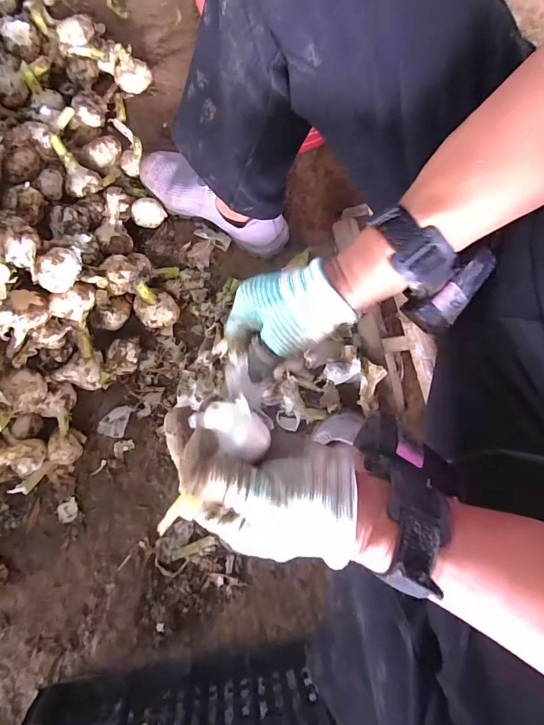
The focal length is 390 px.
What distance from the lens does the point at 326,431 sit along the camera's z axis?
0.55m

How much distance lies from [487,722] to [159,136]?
0.72 metres

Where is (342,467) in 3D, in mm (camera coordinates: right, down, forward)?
(42, 60, 265)

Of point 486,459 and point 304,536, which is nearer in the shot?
point 304,536

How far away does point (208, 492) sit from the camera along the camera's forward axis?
0.787 ft

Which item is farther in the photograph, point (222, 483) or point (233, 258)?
point (233, 258)

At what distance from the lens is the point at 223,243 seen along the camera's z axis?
0.57 meters

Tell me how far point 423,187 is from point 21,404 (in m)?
0.48

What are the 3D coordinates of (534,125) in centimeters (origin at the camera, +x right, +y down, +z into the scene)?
(14.8, -13.8, 21.6)

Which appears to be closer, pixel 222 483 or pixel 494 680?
pixel 222 483

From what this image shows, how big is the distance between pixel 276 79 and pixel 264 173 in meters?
0.12

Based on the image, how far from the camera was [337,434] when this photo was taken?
53.2cm

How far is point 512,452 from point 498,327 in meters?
0.09

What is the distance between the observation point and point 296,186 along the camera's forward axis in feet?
1.96

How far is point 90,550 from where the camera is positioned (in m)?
0.54

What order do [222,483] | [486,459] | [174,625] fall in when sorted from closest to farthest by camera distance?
[222,483] < [486,459] < [174,625]

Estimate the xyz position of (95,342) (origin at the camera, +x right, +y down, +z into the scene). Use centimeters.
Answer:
(-25.1, -3.4, 53.9)

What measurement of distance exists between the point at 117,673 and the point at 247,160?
0.63m

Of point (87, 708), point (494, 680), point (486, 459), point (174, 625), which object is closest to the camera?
point (494, 680)

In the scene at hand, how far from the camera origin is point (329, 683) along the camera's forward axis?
1.343ft

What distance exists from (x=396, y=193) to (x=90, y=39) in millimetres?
585

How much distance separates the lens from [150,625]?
557 mm

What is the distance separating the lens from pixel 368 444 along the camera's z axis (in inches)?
12.15
